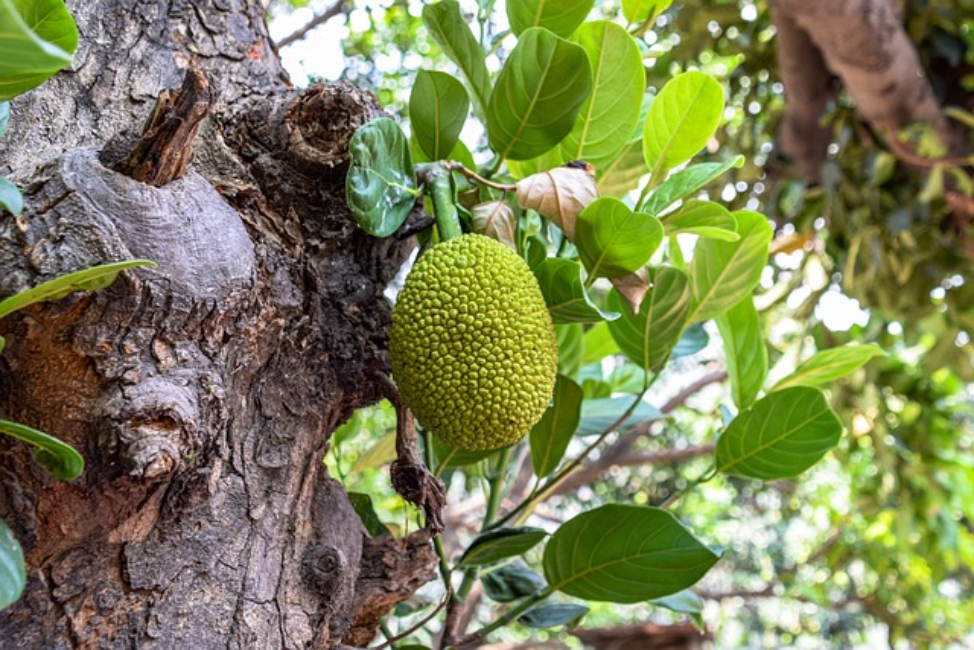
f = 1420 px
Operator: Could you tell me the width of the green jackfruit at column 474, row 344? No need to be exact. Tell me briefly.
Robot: The breadth of the green jackfruit at column 474, row 344 is about 13 cm.
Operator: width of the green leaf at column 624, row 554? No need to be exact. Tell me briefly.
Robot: To grasp the green leaf at column 624, row 554, the gripper must open about 9 cm.
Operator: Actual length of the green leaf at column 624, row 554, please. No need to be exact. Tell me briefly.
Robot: The estimate for the length of the green leaf at column 624, row 554 is 16 cm.
